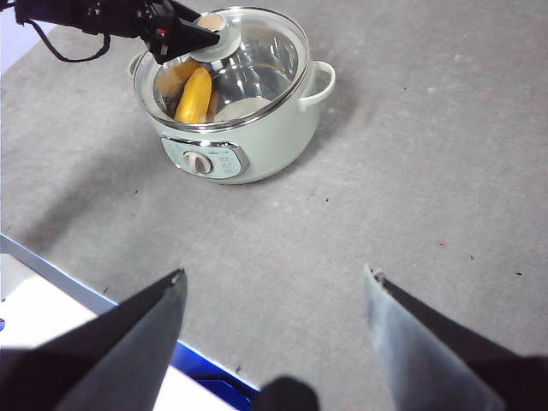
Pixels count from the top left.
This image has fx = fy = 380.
**Question:** Estimate the distance that separates point (479, 251) and point (294, 354). (Unit: centimetres) A rough figure will do.
**Answer:** Approx. 26 centimetres

**Question:** Give me the depth of point (330, 319). (Unit: centimetres) A rough figure will do.
**Answer:** Approx. 46 centimetres

**Question:** does point (294, 354) sit closer to the lens than point (527, 74) does
**Answer:** Yes

**Question:** Work out which of point (193, 219) and point (3, 101) is closer to the camera.
**Answer:** Point (193, 219)

**Question:** Compute the norm of the vector from point (193, 219) to point (29, 342). (Unit: centimetres) A rough figure will do.
**Answer:** Approx. 26 centimetres

